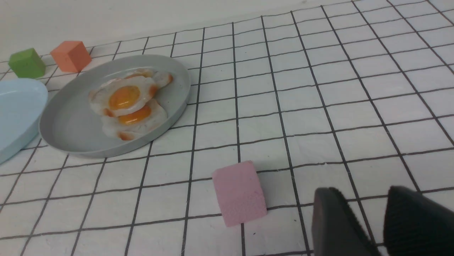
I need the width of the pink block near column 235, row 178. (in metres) It's about 0.034 metres across.
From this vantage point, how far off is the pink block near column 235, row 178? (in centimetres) Somewhere near 25.3 centimetres.
